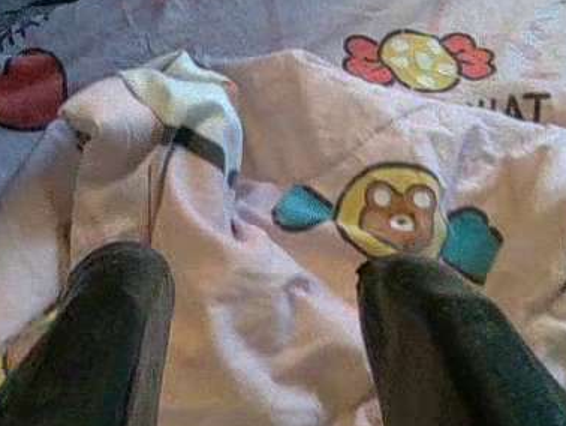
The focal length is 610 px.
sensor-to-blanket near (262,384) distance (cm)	27.1
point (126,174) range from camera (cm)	29.4
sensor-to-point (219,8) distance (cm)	44.3
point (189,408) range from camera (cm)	26.8
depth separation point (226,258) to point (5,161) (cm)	9.2
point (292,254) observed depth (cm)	31.7
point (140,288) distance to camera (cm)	7.8
